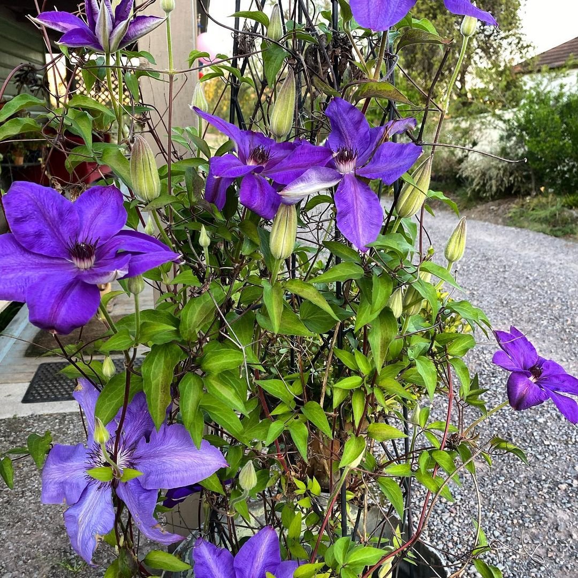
Query: I'm curious how long the green leaf located at (x=159, y=378) is. I need it in cm.
Result: 6.3 cm
Query: Between the green leaf located at (x=159, y=378) and the unopened flower bud located at (x=283, y=108), how far is it, in cm?
Result: 22.2 cm
Query: Which would be longer on a tape measure, the purple petal located at (x=175, y=458) or the unopened flower bud located at (x=283, y=108)?
Result: the purple petal
Query: the unopened flower bud located at (x=283, y=108), width
I need it in cm.
Result: 1.7 cm
